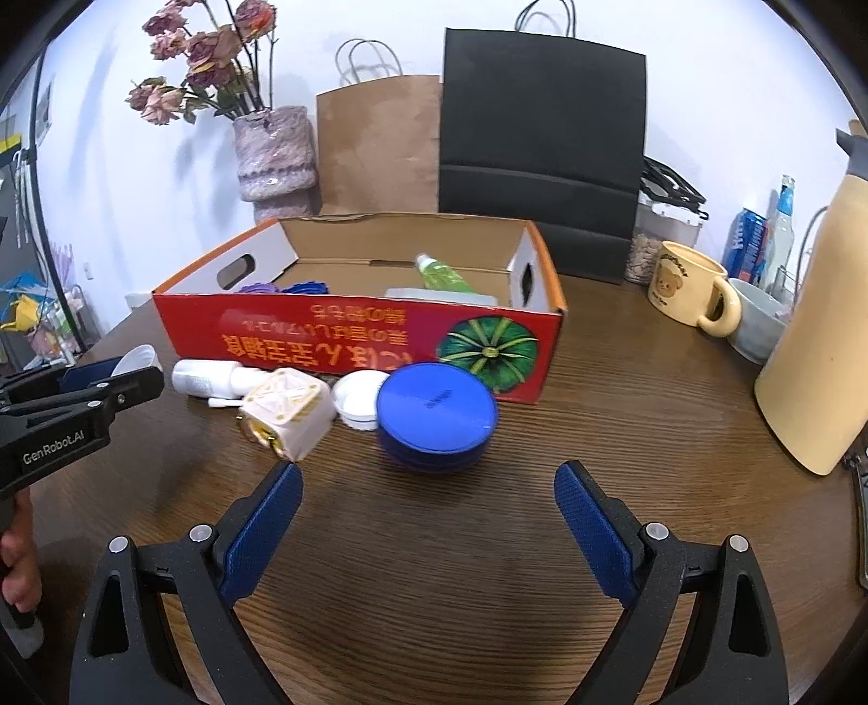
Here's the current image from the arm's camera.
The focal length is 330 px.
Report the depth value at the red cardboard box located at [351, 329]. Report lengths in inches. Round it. 8 inches
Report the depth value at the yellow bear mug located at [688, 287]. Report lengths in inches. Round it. 11 inches
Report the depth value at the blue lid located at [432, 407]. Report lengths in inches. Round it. 7 inches
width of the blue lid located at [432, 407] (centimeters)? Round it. 6 centimeters
